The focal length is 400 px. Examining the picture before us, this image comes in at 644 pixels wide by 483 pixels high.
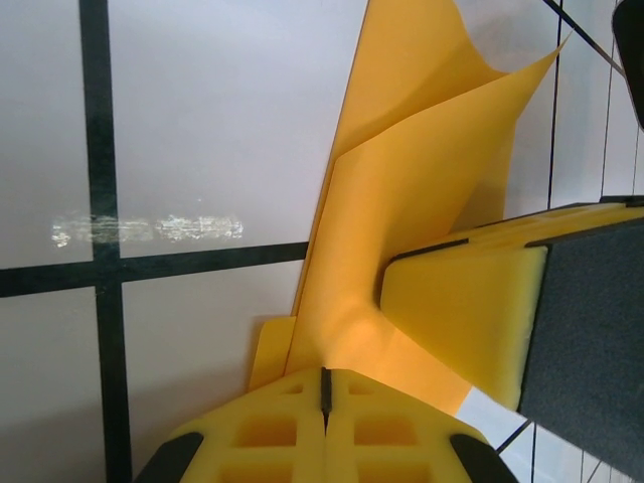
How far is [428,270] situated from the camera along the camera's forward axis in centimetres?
9.5

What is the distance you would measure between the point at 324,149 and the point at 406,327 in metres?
0.048

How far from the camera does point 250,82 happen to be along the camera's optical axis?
7.8 cm

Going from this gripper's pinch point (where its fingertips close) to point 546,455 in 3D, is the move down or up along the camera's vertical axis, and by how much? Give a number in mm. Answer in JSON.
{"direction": "down", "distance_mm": 87}

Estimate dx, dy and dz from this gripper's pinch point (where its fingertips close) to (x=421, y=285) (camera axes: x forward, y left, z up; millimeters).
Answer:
(3, -23, 24)

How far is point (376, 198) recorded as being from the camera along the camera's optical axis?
0.101 metres

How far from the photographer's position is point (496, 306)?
83mm

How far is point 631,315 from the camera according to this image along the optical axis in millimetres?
75

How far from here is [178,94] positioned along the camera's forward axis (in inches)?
2.71

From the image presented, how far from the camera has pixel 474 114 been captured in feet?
0.407

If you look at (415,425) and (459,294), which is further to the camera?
(459,294)

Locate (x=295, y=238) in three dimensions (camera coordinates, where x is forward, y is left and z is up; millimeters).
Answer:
(89, 6, 1)

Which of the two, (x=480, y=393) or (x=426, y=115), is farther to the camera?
(x=480, y=393)

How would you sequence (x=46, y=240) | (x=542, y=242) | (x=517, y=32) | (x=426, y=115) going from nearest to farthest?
1. (x=46, y=240)
2. (x=542, y=242)
3. (x=426, y=115)
4. (x=517, y=32)

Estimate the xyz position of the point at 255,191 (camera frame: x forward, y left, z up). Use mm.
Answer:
(81, 13, 11)

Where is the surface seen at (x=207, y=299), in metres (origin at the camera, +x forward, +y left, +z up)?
(0.076, 0.021, -0.011)

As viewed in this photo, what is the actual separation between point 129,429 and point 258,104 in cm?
6.4

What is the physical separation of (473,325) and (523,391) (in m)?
0.016

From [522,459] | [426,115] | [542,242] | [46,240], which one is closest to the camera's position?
[46,240]

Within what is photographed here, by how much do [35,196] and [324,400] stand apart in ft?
0.190

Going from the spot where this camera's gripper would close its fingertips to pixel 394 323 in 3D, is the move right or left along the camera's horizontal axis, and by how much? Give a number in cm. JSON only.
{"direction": "right", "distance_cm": 1.8}

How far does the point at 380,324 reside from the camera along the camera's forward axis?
0.110 m

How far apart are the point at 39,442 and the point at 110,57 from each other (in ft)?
0.195

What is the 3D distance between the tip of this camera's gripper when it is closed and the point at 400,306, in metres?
0.028

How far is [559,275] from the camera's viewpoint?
0.078 m

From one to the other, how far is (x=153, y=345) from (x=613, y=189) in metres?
0.324
